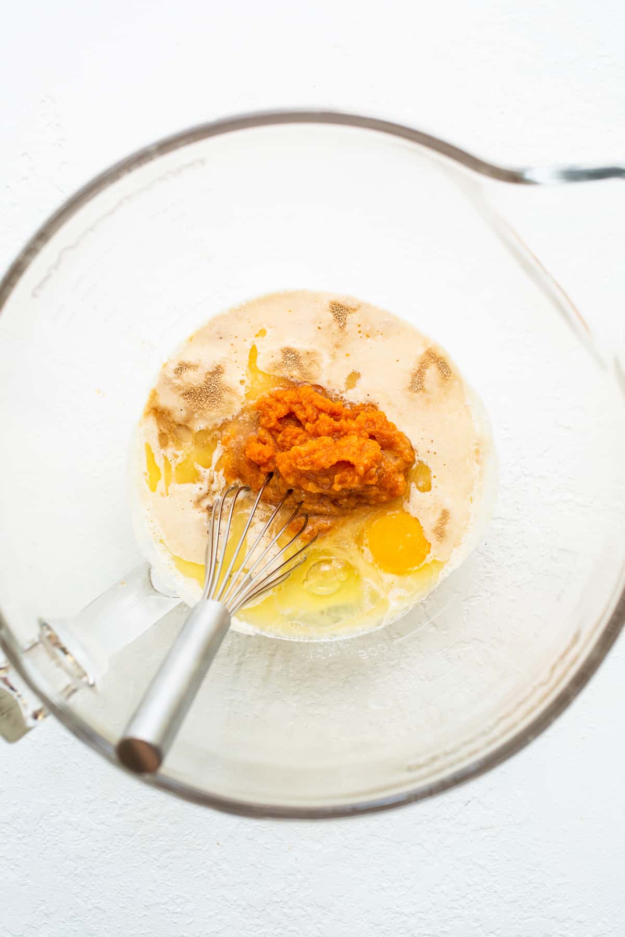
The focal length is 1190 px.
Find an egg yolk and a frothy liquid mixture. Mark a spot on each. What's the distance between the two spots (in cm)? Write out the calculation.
Egg yolk: pixel (396, 543), depth ≈ 62.8 cm
Frothy liquid mixture: pixel (358, 379), depth ≈ 63.4 cm
Offset across the image ≈ 9.0 cm
Depth offset = 63.4 - 62.8 = 0.6 cm
Straight-line distance = sqrt(offset across the image^2 + depth offset^2) = sqrt(9.0^2 + 0.6^2) = 9.0 cm
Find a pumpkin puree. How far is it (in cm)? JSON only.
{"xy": [320, 454], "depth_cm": 58.4}
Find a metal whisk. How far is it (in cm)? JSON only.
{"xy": [210, 623], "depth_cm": 51.1}
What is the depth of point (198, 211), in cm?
63.7
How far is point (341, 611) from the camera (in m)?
0.633
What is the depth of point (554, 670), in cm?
59.0
